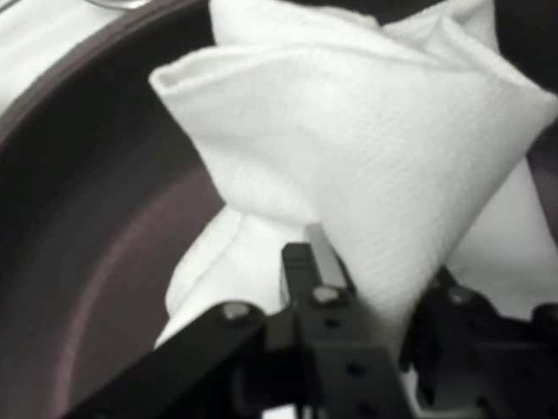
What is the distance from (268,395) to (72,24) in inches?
7.85

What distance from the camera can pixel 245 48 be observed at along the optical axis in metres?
0.152

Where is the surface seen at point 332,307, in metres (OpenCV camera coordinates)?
(0.011, 0.020, 0.128)

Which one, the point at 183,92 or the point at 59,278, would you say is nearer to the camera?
the point at 183,92

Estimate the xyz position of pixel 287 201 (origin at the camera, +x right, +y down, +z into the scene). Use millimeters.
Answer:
(2, -2, 162)

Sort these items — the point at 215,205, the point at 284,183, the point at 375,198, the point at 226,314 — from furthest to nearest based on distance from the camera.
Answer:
1. the point at 215,205
2. the point at 284,183
3. the point at 375,198
4. the point at 226,314

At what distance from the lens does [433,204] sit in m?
0.136

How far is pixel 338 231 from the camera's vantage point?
149 mm

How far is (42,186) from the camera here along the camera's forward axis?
0.225m

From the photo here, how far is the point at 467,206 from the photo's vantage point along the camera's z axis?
0.138 meters

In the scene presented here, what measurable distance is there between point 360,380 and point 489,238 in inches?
3.23

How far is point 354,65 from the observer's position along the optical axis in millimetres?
140

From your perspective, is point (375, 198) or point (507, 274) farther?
point (507, 274)

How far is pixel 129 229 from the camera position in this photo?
242 mm

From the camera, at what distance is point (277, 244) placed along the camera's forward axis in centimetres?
16.9

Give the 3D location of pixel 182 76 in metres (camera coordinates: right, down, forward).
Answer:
(-0.025, -0.035, 0.160)

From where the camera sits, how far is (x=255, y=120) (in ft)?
0.513

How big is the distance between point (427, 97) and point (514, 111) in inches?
0.71

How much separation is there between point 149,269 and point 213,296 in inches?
2.98

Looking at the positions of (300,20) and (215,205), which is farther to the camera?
(215,205)

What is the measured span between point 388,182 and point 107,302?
14.8cm

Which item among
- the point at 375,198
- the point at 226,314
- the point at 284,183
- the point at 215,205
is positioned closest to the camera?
the point at 226,314

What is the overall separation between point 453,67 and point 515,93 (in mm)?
14
